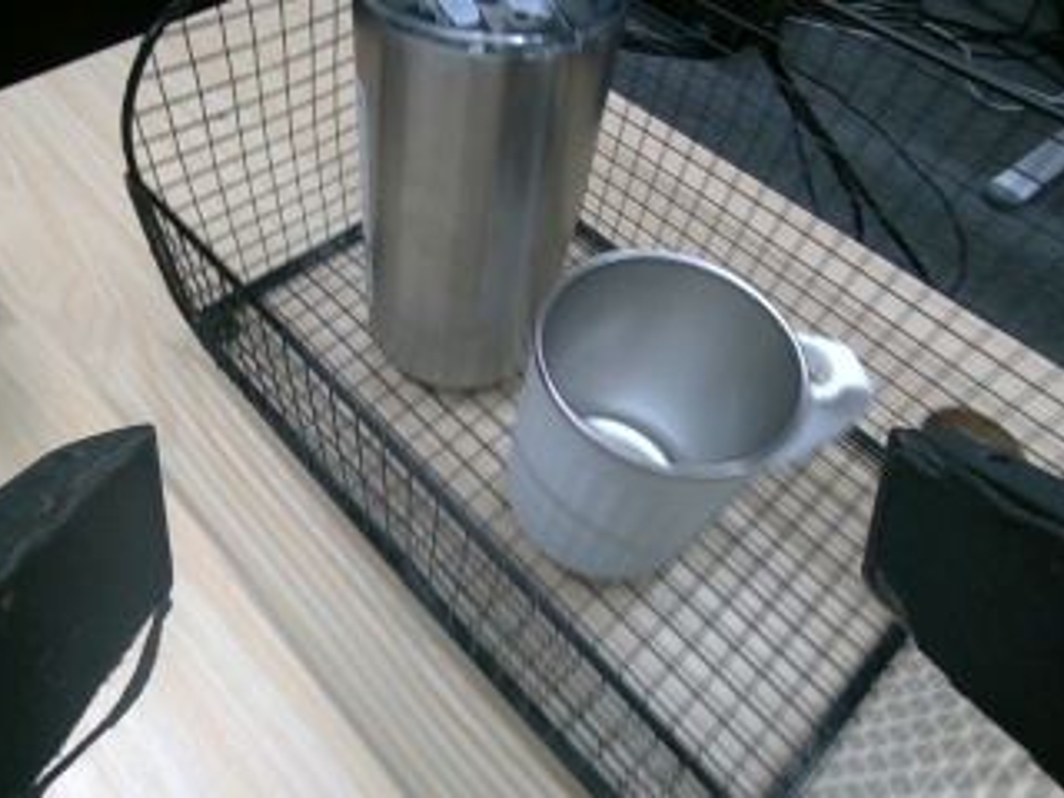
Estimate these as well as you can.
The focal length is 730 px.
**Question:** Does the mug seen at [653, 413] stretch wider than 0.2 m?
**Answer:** no

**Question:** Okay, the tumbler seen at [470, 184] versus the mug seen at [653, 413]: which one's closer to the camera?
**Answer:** the tumbler

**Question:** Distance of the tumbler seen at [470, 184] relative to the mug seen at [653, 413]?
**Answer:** 13.9 cm

